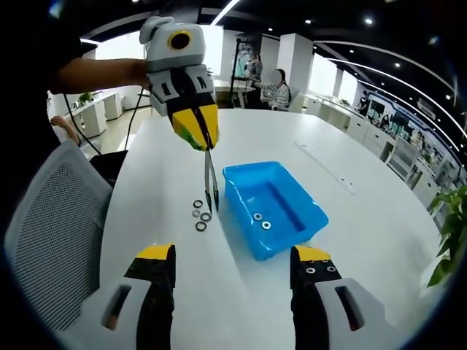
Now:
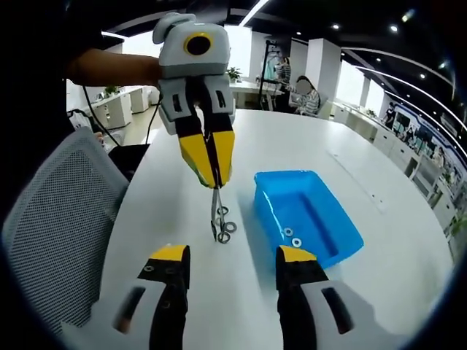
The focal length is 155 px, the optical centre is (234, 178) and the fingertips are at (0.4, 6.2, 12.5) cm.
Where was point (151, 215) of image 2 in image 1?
[136, 216]
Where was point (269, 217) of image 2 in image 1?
[239, 206]
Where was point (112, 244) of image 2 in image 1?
[103, 249]
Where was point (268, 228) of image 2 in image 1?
[239, 215]
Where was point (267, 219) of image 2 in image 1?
[237, 207]
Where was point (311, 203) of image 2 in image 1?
[277, 189]
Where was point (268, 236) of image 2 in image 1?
[239, 222]
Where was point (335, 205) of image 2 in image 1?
[298, 189]
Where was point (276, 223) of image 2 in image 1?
[246, 210]
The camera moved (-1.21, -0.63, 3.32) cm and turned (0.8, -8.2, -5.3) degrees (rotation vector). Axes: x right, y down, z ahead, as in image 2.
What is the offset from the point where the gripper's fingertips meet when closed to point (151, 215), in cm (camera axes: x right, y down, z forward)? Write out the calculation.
Same point in image 1: (136, 216)
Lens distortion: too large to triangulate
Depth by eye ≈ 22.2 cm
Right of the camera ≈ -13.6 cm
Down from the camera ≈ 6.1 cm
From the fingertips = (right, down, depth) - fingertips = (-13.6, 6.1, 22.2) - (0.4, 6.2, 12.5) = (-14.0, -0.1, 9.7) cm
Between the fingers? no
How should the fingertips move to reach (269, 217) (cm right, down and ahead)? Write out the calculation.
Same point in image 1: (239, 206)
Lens distortion: too large to triangulate
Depth by eye ≈ 19.8 cm
Right of the camera ≈ 4.7 cm
Down from the camera ≈ 5.2 cm
From the fingertips = (right, down, depth) - fingertips = (4.7, 5.2, 19.8) - (0.4, 6.2, 12.5) = (4.3, -1.0, 7.3) cm
Between the fingers? no
